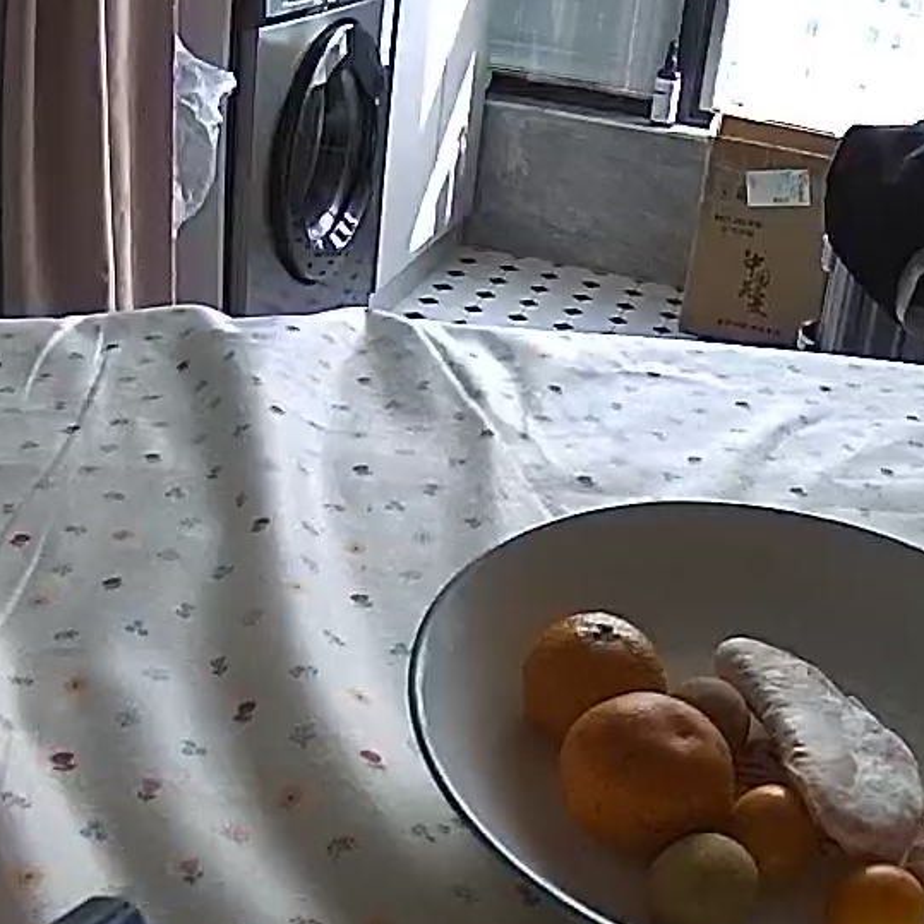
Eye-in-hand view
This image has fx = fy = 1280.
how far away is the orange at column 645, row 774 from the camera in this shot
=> Around 31 cm
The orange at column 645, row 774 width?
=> Around 4 cm
